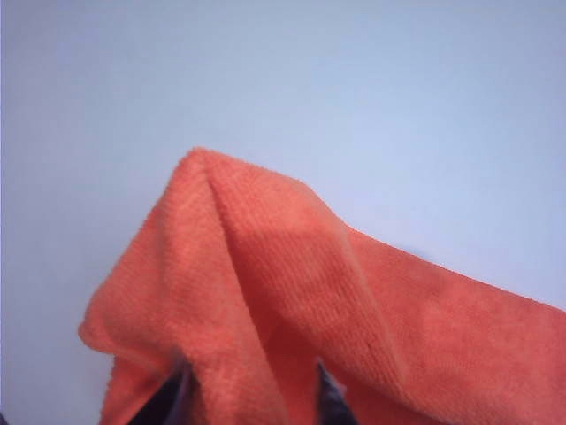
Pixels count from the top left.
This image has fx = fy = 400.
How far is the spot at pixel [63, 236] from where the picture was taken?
290 millimetres.

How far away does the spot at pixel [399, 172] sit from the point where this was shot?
268 millimetres.

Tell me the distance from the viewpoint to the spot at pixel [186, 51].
329 millimetres.

